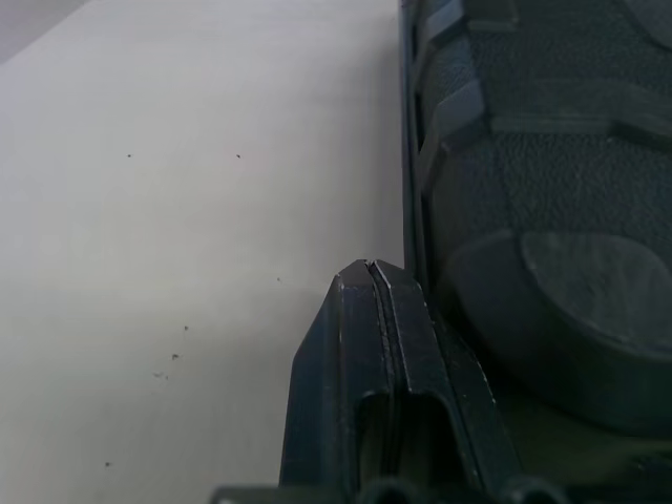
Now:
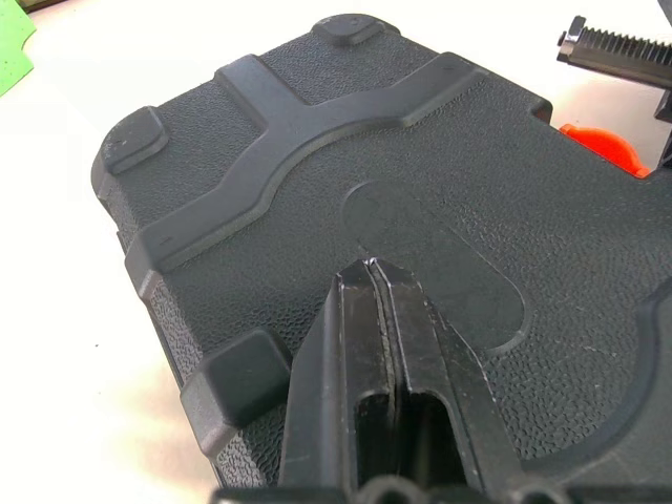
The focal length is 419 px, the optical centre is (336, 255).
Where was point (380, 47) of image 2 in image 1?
out of view
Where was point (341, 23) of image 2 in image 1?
out of view
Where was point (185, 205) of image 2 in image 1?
moved
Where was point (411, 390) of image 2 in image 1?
on the gripper
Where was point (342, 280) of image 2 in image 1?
on the gripper
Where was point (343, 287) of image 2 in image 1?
on the gripper
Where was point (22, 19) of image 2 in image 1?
out of view
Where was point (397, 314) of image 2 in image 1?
on the gripper
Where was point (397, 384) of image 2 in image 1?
on the gripper
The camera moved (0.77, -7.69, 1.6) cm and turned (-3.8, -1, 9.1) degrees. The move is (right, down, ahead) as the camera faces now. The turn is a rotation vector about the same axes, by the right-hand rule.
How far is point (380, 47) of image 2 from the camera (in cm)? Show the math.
Match in image 1: out of view, so can't triangulate
Estimated depth ~ 15.9 cm
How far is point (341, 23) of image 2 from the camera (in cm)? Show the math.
Match in image 1: out of view, so can't triangulate
Estimated depth ~ 16.5 cm
